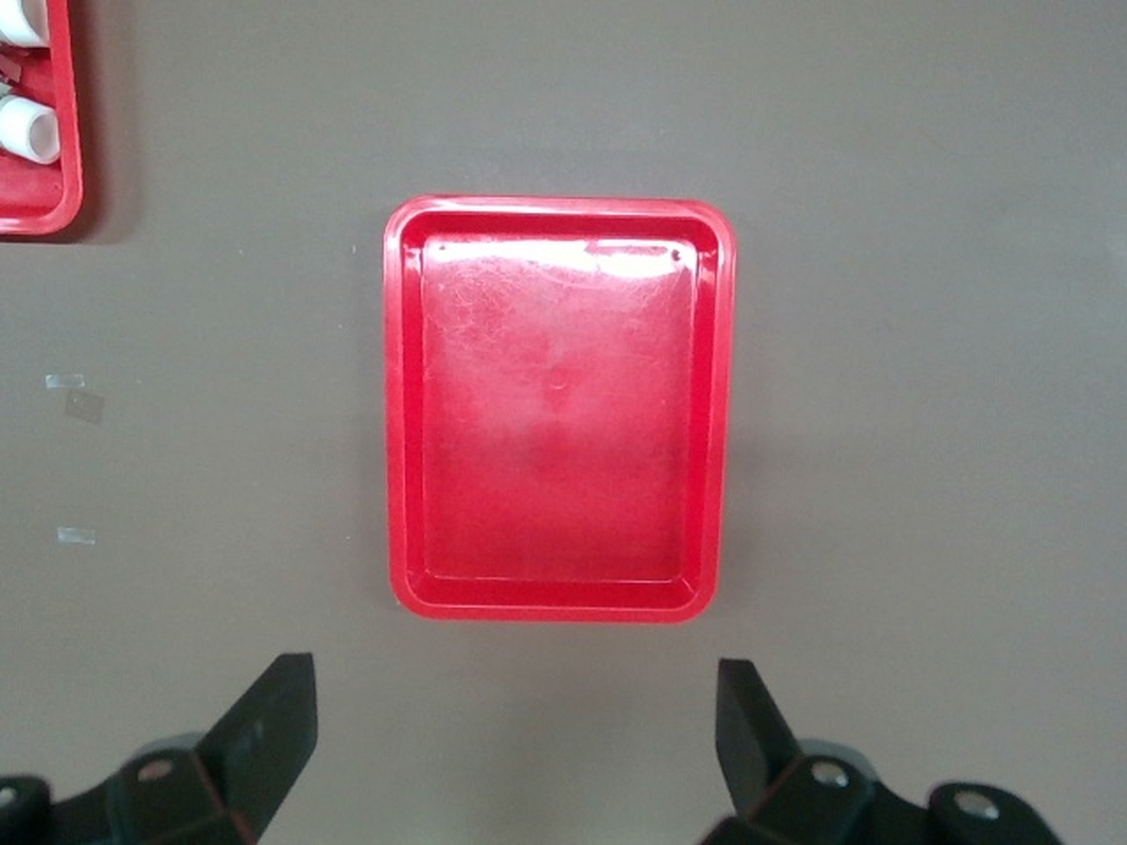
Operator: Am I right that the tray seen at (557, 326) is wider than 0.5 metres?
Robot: no
